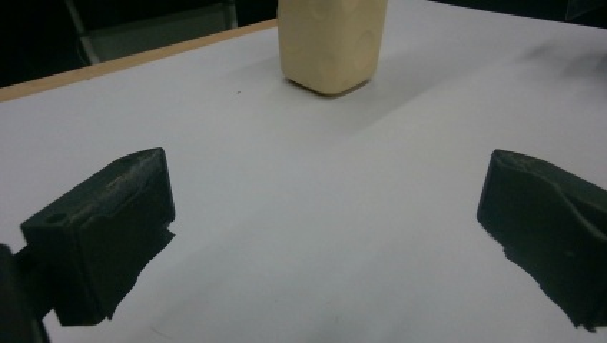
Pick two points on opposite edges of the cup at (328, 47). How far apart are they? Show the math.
Real span ≈ 9.8 cm
Edges: (279, 47), (380, 47)
Span in pixels = 380 - 279 = 101 px
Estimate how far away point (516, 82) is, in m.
0.336
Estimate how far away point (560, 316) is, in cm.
14.4
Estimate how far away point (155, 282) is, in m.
0.156
